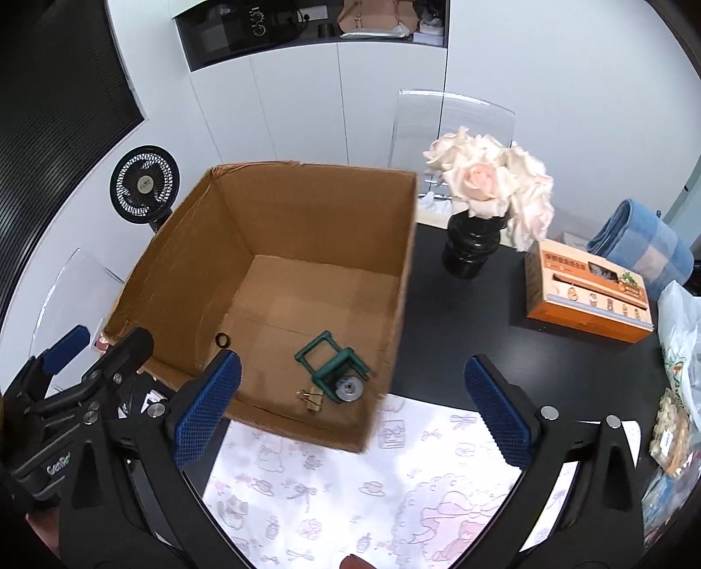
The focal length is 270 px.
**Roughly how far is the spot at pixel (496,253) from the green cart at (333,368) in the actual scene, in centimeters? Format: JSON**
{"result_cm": 38.1}

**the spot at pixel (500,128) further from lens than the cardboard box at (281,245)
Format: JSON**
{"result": true}

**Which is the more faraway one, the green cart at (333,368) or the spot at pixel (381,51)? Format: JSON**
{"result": "spot at pixel (381,51)"}

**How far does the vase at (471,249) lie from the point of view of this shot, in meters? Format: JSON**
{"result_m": 0.390}

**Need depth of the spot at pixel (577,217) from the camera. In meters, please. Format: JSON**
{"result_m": 1.015}

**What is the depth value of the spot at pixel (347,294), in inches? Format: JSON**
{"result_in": 17.2}

